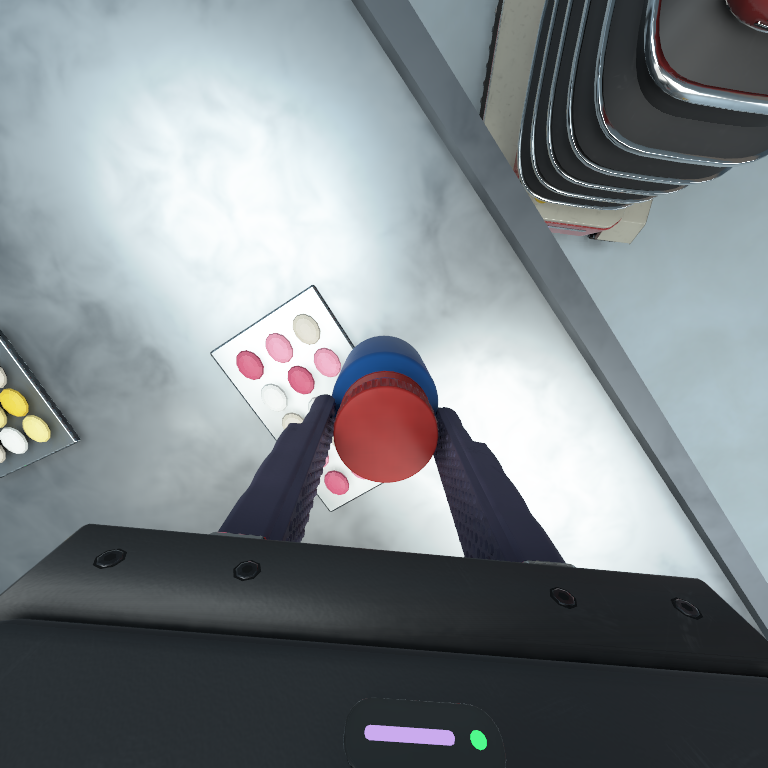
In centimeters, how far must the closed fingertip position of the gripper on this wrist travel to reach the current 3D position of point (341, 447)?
5.0

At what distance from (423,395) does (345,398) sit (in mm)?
35

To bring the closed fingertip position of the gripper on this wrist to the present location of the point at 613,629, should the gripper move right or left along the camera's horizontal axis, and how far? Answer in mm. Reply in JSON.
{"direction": "right", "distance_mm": 39}

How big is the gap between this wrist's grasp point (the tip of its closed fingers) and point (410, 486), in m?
0.273

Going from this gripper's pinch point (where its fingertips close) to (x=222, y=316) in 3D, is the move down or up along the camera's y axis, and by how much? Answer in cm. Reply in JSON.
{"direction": "up", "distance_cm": 9.5}

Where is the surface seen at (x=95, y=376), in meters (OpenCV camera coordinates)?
(-0.329, -0.009, 0.415)

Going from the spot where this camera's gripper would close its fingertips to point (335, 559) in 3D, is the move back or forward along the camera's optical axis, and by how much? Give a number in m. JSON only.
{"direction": "back", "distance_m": 0.137}

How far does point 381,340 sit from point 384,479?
0.098 metres

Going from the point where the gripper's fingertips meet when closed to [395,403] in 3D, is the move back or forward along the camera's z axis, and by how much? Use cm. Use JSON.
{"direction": "back", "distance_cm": 5.1}

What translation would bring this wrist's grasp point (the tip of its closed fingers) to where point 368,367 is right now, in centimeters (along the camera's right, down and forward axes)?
(-0.8, -3.0, -1.8)

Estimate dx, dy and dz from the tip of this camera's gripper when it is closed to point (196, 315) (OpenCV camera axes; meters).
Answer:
(-0.205, -0.096, 0.191)

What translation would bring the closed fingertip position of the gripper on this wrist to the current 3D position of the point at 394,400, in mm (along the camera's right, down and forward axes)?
(4, -14, -51)

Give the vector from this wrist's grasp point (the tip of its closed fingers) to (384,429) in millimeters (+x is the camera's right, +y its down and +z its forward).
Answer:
(0, -1, -48)

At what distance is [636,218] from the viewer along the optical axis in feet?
3.355

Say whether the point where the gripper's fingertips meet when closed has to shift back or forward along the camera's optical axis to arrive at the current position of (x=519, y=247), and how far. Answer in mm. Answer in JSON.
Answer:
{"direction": "forward", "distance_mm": 158}

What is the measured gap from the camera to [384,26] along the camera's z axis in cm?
31.1

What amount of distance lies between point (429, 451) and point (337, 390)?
0.204 feet

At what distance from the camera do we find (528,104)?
33.59 inches

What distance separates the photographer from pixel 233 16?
328 millimetres

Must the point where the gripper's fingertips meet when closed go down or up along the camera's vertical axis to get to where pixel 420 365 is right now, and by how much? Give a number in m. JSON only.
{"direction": "up", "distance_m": 0.031}
